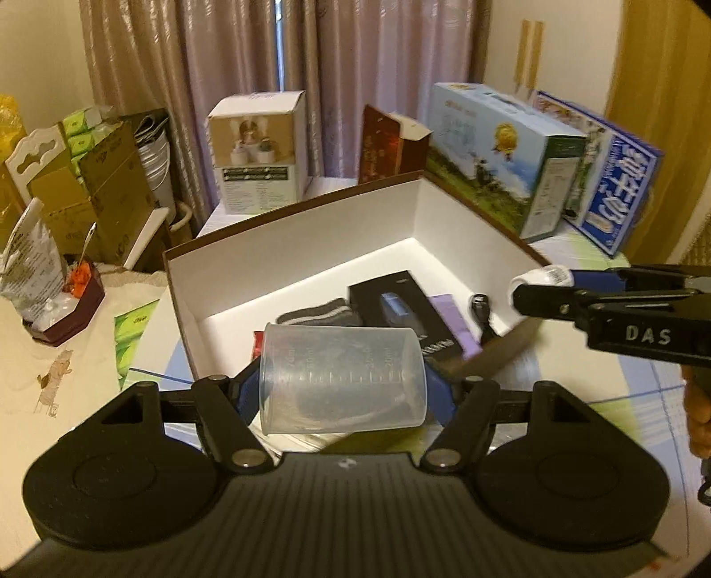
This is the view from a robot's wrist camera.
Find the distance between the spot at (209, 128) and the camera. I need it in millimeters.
437 millimeters

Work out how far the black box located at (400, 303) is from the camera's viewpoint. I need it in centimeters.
35.8 centimeters

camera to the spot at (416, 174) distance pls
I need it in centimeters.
42.5 centimeters

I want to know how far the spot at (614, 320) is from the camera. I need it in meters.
0.102 meters

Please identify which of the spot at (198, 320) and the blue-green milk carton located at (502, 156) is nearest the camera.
the spot at (198, 320)

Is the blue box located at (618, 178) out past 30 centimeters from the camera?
yes

